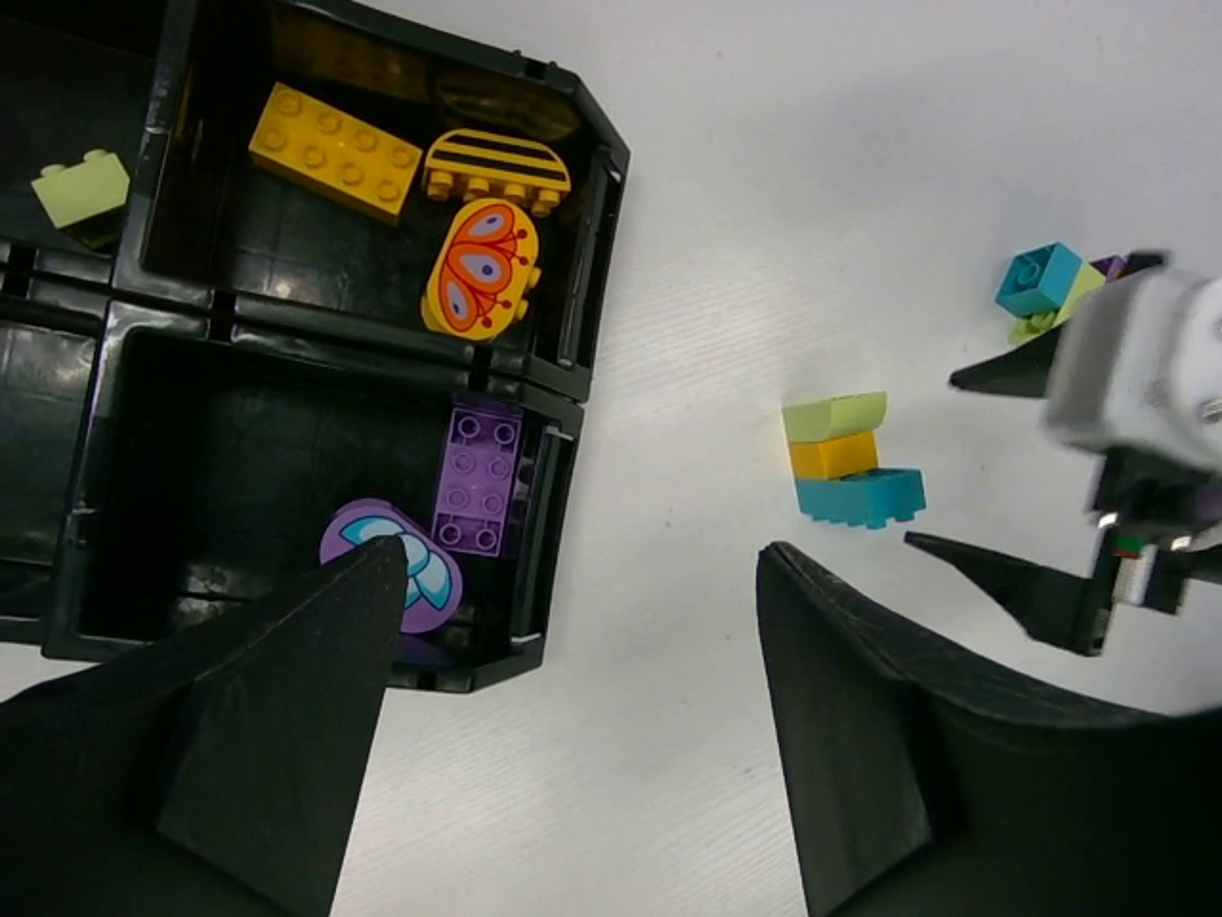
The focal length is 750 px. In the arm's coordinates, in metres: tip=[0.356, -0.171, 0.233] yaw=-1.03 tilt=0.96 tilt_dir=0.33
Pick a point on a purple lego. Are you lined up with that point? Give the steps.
Purple lego: at (485, 434)
Going straight down, the gripper lands at: (467, 525)
Error right in the picture ≈ 0.008 m
Error up in the picture ≈ 0.041 m
Picture right, in the arm's axes = (cos(yaw), sin(yaw)) = (cos(-1.03), sin(-1.03)) = (0.515, -0.857)
Picture up, in the arm's axes = (-sin(yaw), cos(yaw)) = (0.857, 0.515)
Move = error right * picture right + error up * picture up = 0.008 * (0.515, -0.857) + 0.041 * (0.857, 0.515) = (0.039, 0.014) m
New position = tip + move = (0.356, -0.171) + (0.039, 0.014) = (0.395, -0.157) m
Length of the move = sqrt(0.039^2 + 0.014^2) = 0.041 m
Lined up (within 0.02 m)? 0.041 >= 0.02, so no
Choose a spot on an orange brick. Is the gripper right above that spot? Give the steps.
Orange brick: at (829, 459)
Going straight down, the gripper lands at: (467, 525)
Error right in the picture ≈ 0.175 m
Error up in the picture ≈ 0.033 m
Picture right, in the arm's axes = (cos(yaw), sin(yaw)) = (cos(-1.03), sin(-1.03)) = (0.515, -0.857)
Picture up, in the arm's axes = (-sin(yaw), cos(yaw)) = (0.857, 0.515)
Move = error right * picture right + error up * picture up = 0.175 * (0.515, -0.857) + 0.033 * (0.857, 0.515) = (0.118, -0.133) m
New position = tip + move = (0.356, -0.171) + (0.118, -0.133) = (0.474, -0.304) m
Length of the move = sqrt(0.118^2 + (-0.133)^2) = 0.178 m
Lined up (within 0.02 m)? 0.178 >= 0.02, so no
